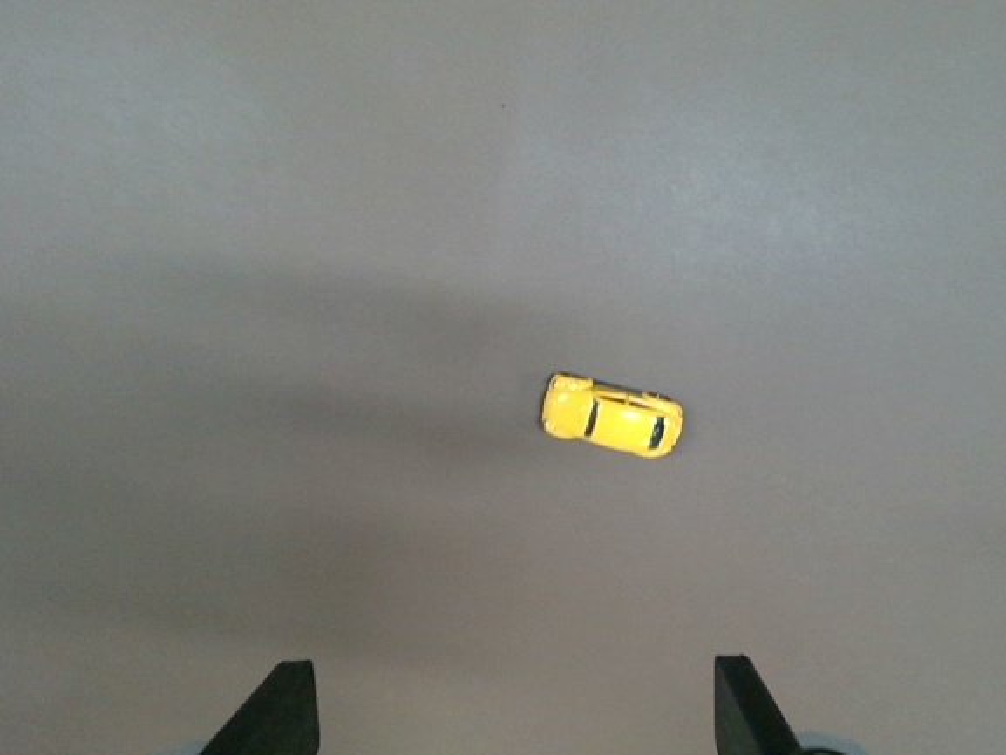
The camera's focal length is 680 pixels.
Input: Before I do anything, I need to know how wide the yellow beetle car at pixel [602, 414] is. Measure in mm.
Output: about 45 millimeters
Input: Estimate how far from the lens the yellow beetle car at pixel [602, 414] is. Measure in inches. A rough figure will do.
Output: about 19 inches
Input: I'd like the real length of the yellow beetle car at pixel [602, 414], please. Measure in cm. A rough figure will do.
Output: about 10 centimeters
